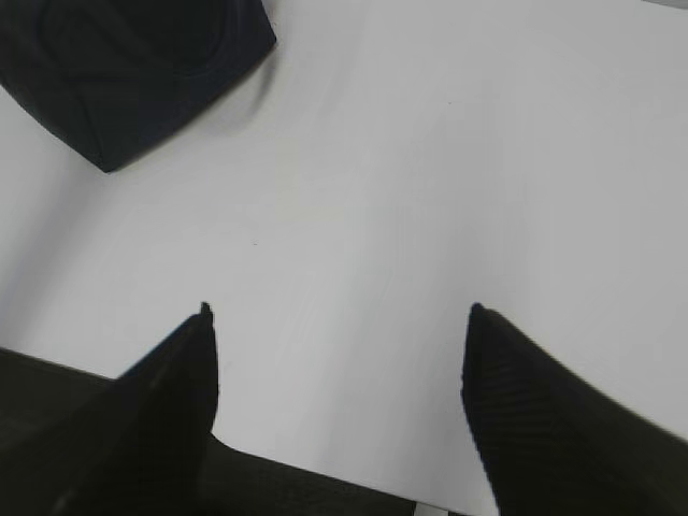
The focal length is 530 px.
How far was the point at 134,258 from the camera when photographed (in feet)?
1.509

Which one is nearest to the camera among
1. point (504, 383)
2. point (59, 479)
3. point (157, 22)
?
point (59, 479)

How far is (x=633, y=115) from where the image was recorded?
1.836 feet

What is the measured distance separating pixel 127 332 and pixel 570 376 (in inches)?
15.99

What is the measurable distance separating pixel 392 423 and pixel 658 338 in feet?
0.777

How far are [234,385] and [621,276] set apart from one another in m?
0.346

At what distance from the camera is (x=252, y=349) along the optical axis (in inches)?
16.85

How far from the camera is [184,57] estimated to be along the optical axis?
0.455m

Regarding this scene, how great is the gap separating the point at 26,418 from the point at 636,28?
72.7 cm

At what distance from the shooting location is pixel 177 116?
1.648 ft

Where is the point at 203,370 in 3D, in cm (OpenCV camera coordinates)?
(-2.9, 2.7, 10.7)

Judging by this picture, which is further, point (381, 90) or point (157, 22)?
point (381, 90)

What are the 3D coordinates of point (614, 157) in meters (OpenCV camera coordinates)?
(0.268, -0.081, 0.533)

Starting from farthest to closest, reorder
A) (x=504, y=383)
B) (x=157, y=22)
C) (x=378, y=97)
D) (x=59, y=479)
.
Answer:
(x=378, y=97) > (x=157, y=22) > (x=504, y=383) > (x=59, y=479)

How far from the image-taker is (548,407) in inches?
3.16

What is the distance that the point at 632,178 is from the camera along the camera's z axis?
0.521 m

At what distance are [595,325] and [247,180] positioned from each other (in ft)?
1.098

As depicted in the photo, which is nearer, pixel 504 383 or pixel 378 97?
pixel 504 383

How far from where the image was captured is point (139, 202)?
1.593 feet

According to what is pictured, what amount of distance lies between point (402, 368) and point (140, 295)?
22.6 centimetres

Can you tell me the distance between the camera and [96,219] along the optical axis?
47.5cm

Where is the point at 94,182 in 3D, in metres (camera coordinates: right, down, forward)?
(-0.235, -0.052, 0.493)

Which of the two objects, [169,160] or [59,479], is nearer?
[59,479]
